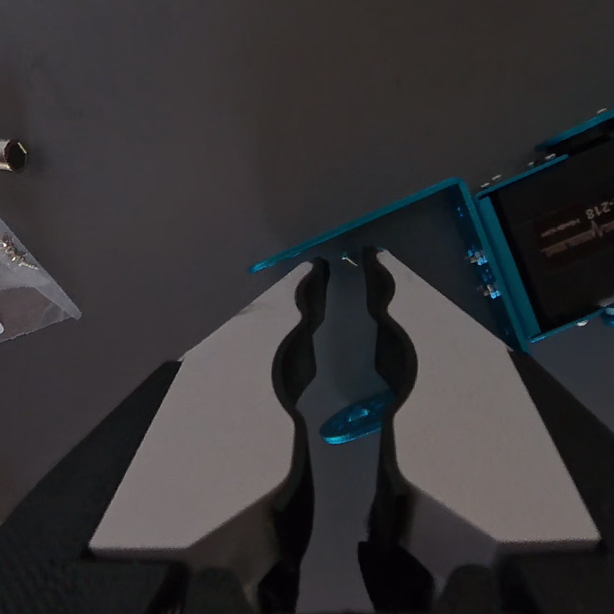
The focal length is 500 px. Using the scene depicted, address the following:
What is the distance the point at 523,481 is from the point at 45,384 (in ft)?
0.520

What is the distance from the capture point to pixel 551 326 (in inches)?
5.18

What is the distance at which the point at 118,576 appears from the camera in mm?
63

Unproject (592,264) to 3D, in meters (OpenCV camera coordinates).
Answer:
(0.077, -0.011, 0.128)

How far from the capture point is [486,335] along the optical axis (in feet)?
0.321

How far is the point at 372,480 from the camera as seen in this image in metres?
0.166

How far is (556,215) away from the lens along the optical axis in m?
0.128

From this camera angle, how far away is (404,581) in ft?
0.549

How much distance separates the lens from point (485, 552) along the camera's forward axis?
62 millimetres

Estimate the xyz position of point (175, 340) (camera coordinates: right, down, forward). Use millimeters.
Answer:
(-41, 11, 170)

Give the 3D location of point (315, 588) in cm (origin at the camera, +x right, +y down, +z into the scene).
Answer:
(0.4, 9.7, 17.4)

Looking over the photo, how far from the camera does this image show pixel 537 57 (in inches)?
5.67

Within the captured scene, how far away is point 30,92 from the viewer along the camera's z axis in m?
0.165
